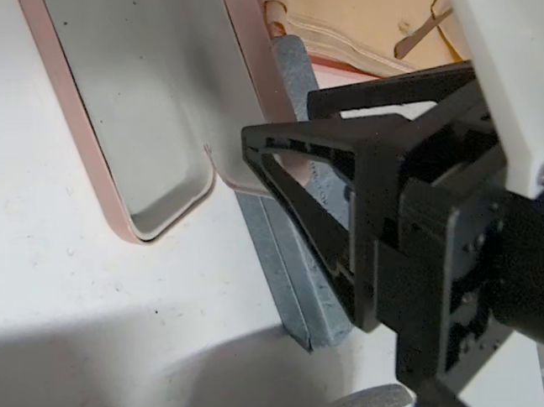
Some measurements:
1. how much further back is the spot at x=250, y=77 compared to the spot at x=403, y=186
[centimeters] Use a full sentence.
The additional distance from the camera to the spot at x=250, y=77, beyond the spot at x=403, y=186, is 7.6 cm.
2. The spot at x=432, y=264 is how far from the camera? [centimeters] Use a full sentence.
The image puts the spot at x=432, y=264 at a depth of 15.9 cm.
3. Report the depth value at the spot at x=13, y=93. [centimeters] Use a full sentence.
The depth at the spot at x=13, y=93 is 22.6 cm.
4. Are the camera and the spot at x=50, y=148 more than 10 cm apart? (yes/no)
Yes
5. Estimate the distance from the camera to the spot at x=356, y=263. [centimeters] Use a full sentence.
The distance from the camera to the spot at x=356, y=263 is 17.7 cm.
